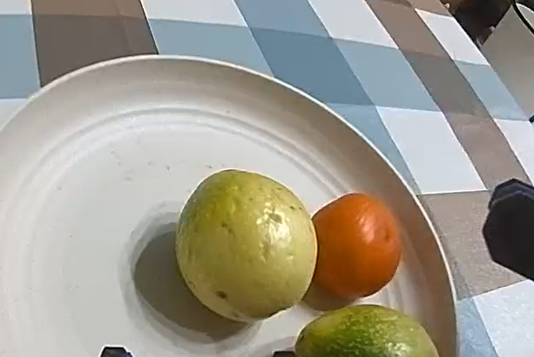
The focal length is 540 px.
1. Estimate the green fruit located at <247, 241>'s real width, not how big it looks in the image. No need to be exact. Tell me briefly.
About 46 millimetres, judging by the image.
